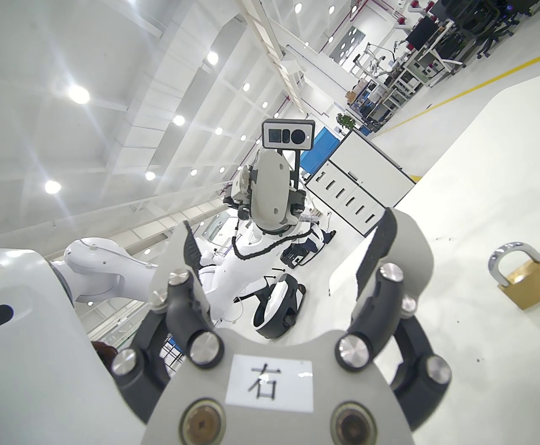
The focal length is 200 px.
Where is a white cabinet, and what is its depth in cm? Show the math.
Position in the image: (358, 190)
Endpoints: (335, 212), (384, 156)
Size in the image = sqrt((384 - 335)^2 + (212 - 156)^2) = 74 px
Physical size: about 75.6 cm
Depth = focal length * physical size / size in the image = 200 * 75.6 / 74 = 204.3 cm
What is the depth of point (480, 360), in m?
0.155
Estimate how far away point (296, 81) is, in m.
5.596
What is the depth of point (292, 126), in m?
0.256
